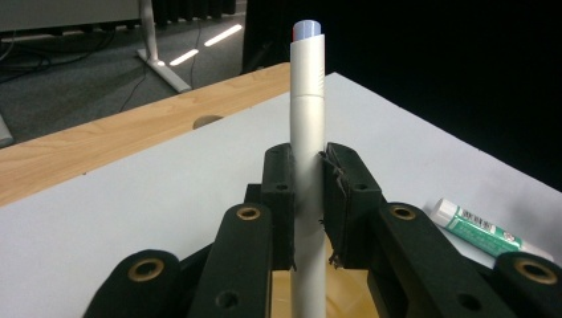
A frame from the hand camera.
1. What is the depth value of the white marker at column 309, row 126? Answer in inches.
I'd estimate 3.6 in.
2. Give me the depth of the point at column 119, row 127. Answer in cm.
Approximately 33.4 cm.
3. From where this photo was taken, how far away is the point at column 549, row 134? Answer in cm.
The camera is 53.2 cm from the point at column 549, row 134.
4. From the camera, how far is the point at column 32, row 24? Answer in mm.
About 1192 mm from the camera.
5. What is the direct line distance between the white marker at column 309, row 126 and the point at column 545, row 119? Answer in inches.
They're about 25.9 in apart.
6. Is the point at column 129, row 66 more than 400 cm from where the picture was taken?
no
